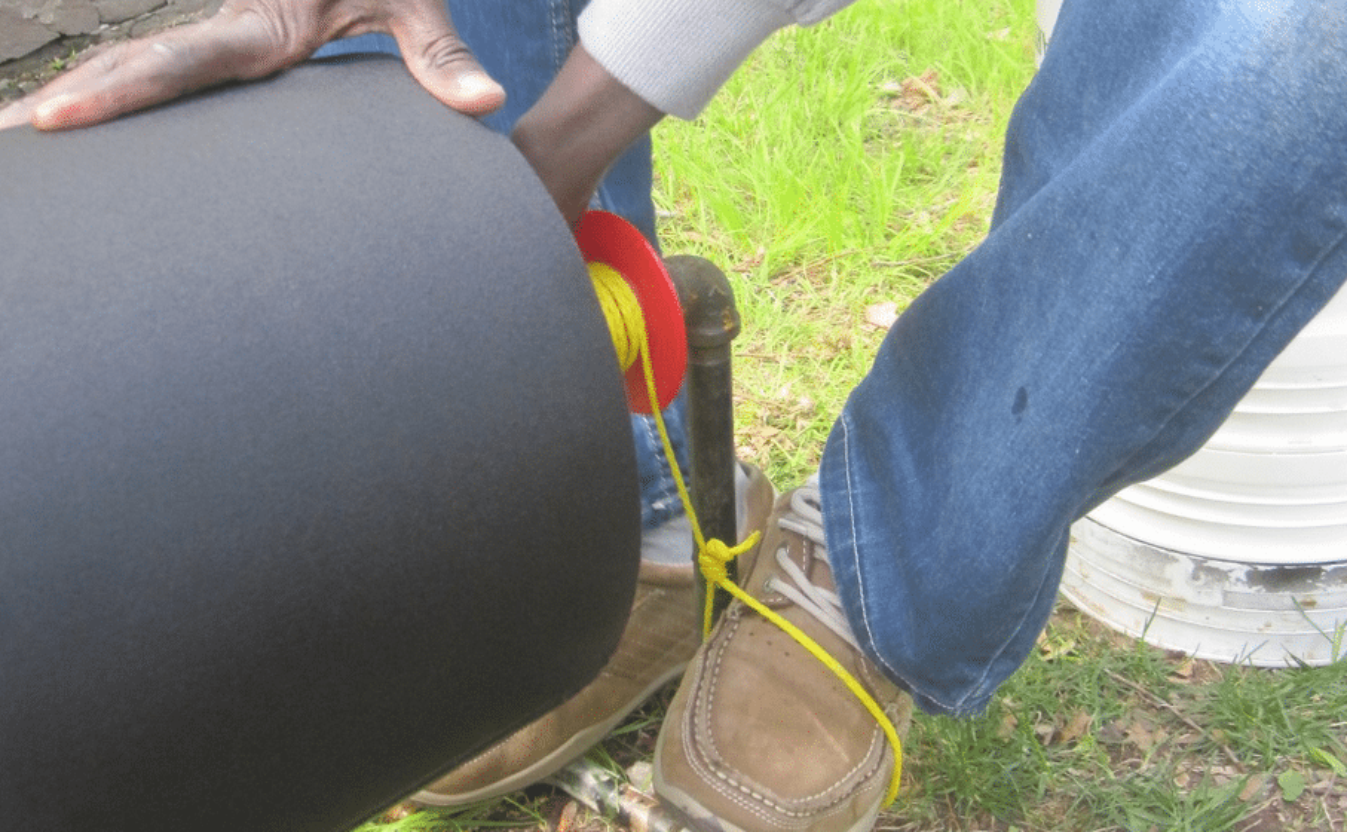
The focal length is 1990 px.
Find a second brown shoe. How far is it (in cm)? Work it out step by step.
Position in the image: (614, 684)
Edge pixels: (438, 806), (774, 494)
Apparent size = sqrt((774 - 438)^2 + (806 - 494)^2) = 459 px
Physical size: about 23.5 cm
Depth = focal length * physical size / apparent size = 1990 * 23.5 / 459 = 101.9 cm
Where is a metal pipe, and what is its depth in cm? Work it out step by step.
Position in the image: (710, 400)
Edge pixels: (701, 257), (719, 614)
Apparent size = sqrt((719 - 701)^2 + (614 - 257)^2) = 357 px
Physical size: about 16.3 cm
Depth = focal length * physical size / apparent size = 1990 * 16.3 / 357 = 90.9 cm
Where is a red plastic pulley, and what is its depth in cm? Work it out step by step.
Position in the image: (651, 299)
Edge pixels: (606, 211), (673, 398)
Apparent size = sqrt((673 - 606)^2 + (398 - 211)^2) = 199 px
Physical size: about 8.2 cm
Depth = focal length * physical size / apparent size = 1990 * 8.2 / 199 = 82.0 cm
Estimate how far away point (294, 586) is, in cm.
67.4
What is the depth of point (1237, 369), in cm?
78.9
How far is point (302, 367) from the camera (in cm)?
67.2
